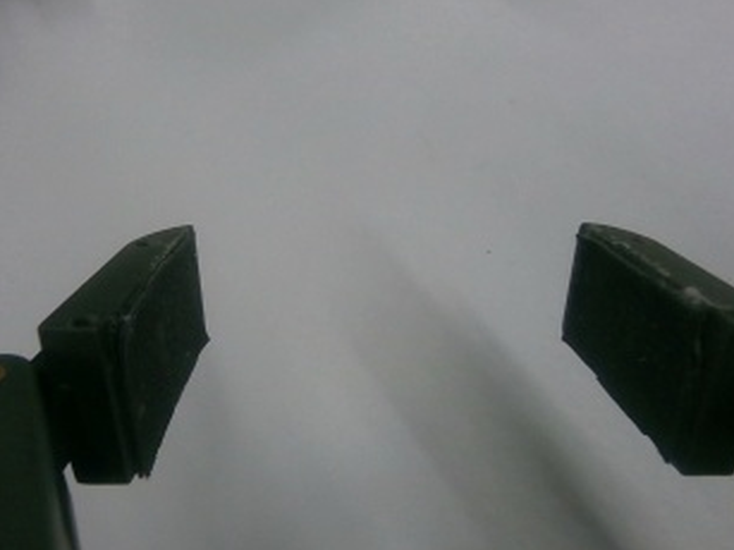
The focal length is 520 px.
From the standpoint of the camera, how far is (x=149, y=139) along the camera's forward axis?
0.205 m

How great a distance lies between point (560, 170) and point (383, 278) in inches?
2.54

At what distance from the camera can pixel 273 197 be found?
179 millimetres

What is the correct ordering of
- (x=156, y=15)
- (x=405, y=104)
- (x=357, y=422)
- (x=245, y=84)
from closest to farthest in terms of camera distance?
(x=357, y=422) < (x=405, y=104) < (x=245, y=84) < (x=156, y=15)

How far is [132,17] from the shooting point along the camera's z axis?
25.0cm

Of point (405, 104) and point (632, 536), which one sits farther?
point (405, 104)

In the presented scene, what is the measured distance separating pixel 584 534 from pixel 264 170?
145 mm

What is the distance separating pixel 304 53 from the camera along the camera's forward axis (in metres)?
0.213

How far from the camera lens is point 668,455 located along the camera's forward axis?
78 mm

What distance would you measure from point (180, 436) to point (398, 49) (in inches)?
6.30

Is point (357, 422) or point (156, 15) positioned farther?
point (156, 15)

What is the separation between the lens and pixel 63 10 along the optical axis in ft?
0.873

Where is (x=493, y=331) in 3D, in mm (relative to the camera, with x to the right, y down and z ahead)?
(34, 15, 142)

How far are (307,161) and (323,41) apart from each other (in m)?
0.064

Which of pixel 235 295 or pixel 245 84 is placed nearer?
pixel 235 295

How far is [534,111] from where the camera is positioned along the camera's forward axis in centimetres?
17.6

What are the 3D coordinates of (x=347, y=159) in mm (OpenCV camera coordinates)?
(-7, -41, 181)

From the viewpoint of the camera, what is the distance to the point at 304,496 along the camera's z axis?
12.9cm

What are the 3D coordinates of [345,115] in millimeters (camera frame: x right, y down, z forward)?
(-8, -59, 191)

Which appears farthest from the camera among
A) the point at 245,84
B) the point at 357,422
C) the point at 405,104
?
the point at 245,84

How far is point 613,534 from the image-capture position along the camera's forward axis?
11.4 centimetres

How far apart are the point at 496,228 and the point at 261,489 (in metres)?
0.098
